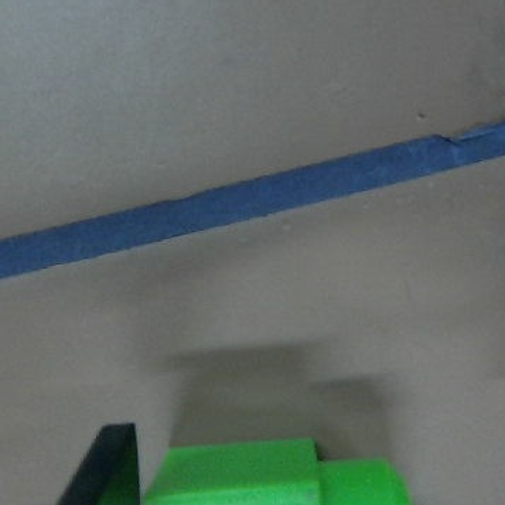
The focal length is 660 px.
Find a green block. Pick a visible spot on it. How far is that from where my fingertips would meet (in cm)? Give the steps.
Where the fingertips would meet: at (334, 437), depth ≈ 16.0 cm
Green block: at (262, 490), depth ≈ 13.9 cm
Ahead = object depth − fingertip depth = 13.9 − 16.0 = -2.1 cm
Right of the fingertips ≈ -1.7 cm
Down from the fingertips ≈ 0.4 cm
Distance = √(ahead² + right² + down²) = √((-2.1)² + (-1.7)² + 0.4²) = 2.7 cm
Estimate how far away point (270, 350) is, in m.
0.174
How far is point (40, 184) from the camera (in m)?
0.176
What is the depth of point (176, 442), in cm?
17.3
